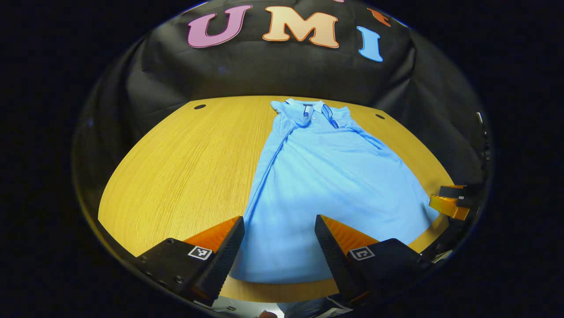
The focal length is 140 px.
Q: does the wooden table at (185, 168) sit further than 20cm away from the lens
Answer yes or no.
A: Yes
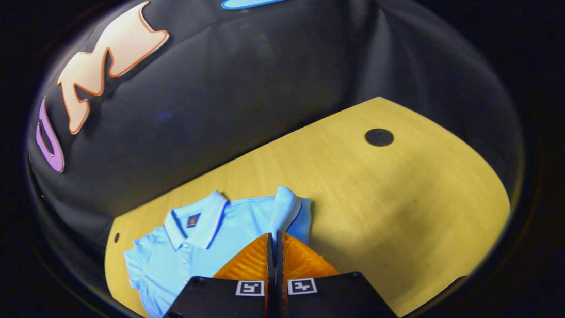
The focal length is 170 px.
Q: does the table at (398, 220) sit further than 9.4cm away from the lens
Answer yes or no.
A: Yes
